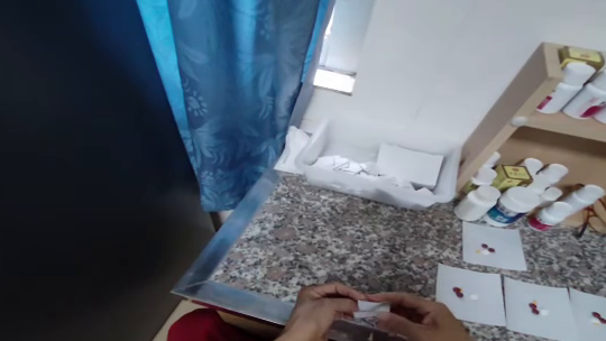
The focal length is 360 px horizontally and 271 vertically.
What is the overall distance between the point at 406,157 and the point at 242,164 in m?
0.347

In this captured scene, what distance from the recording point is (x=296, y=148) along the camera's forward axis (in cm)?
66.7

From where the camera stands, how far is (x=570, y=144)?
611 mm

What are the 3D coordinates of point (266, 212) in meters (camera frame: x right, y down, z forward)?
(-0.060, 0.094, 0.577)

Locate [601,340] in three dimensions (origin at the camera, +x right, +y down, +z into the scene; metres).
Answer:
(0.405, 0.308, 0.432)

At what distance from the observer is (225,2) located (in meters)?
0.509

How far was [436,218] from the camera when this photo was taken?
1.946 ft

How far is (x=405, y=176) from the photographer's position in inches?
26.80

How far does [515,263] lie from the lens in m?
0.526

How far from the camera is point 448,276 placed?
0.495 meters

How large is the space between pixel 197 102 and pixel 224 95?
0.152 feet

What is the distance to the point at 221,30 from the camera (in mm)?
529

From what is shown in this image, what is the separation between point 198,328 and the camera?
0.566m

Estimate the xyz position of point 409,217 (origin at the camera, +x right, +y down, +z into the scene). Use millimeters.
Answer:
(181, 108, 591)

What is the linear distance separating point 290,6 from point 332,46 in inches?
9.28

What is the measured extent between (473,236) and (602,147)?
30.3cm

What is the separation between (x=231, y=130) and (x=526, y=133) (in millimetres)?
520

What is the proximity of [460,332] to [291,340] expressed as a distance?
176mm
